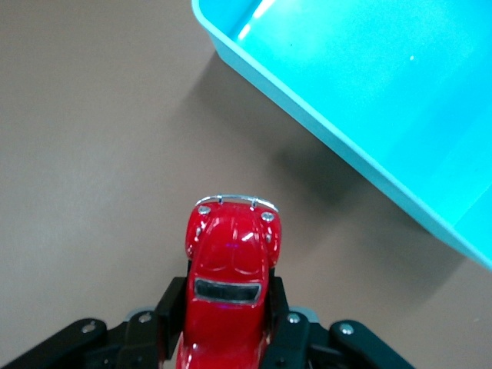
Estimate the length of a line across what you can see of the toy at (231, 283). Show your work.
Physical size: about 3.4 cm
Edge pixels: (188, 280), (268, 286)
Apparent size = sqrt((268 - 188)^2 + (286 - 280)^2) = 80 px
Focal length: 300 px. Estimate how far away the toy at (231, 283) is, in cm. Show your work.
Depth = focal length * physical size / apparent size = 300 * 3.4 / 80 = 12.8 cm
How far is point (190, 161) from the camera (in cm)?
27.6
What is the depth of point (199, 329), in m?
0.123
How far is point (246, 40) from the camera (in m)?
0.261
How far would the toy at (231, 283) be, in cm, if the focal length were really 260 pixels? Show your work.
Depth = focal length * physical size / apparent size = 260 * 3.4 / 80 = 11.1 cm
